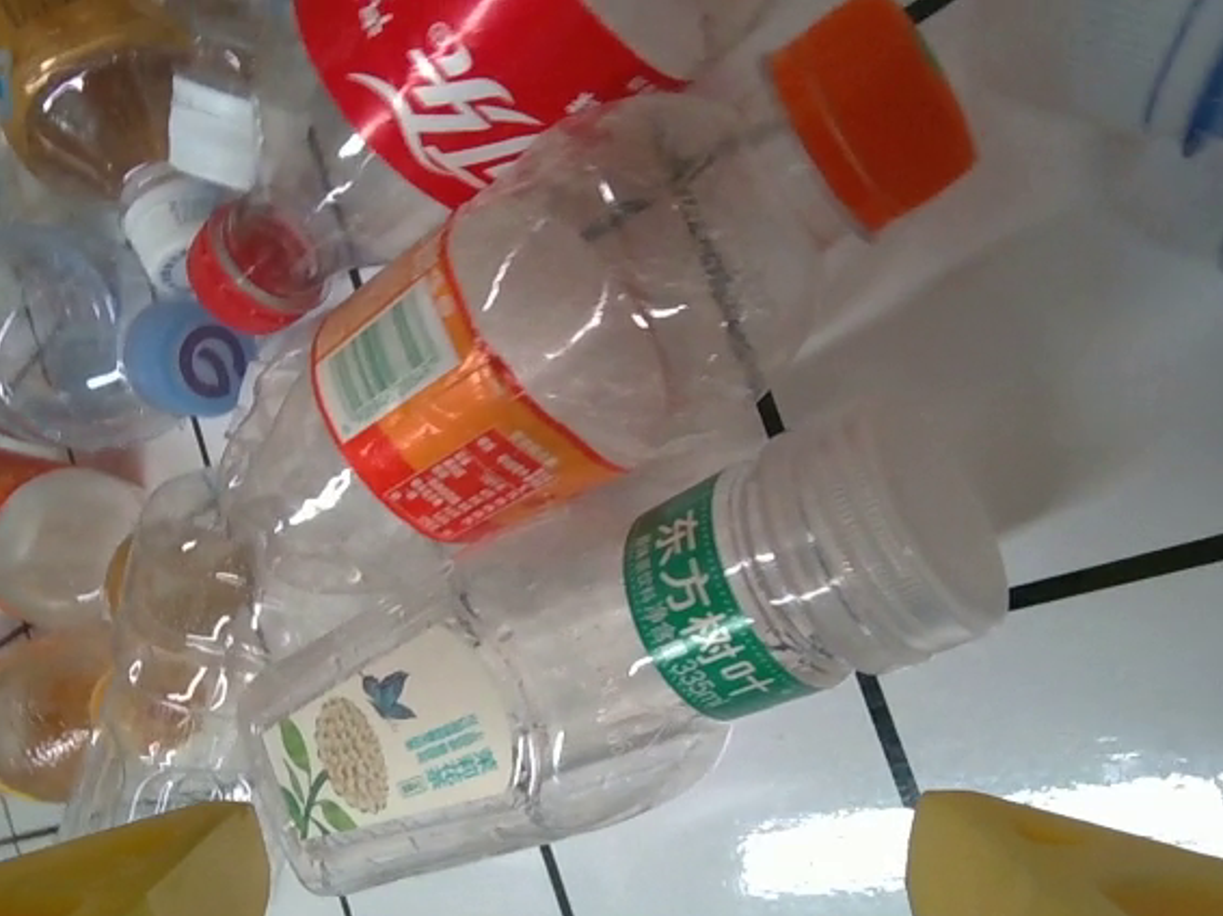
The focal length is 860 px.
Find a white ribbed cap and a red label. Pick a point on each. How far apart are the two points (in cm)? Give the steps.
White ribbed cap: at (212, 126), depth ≈ 19.9 cm
Red label: at (452, 93), depth ≈ 14.0 cm
Gap in the image plane ≈ 6.8 cm
Depth gap = 19.9 − 14.0 = 5.9 cm
Distance = √(gap in the image plane² + depth gap²) = √(6.8² + 5.9²) = 9.0 cm
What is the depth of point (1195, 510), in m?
0.130
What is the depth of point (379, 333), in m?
0.148
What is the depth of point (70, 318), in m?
0.258
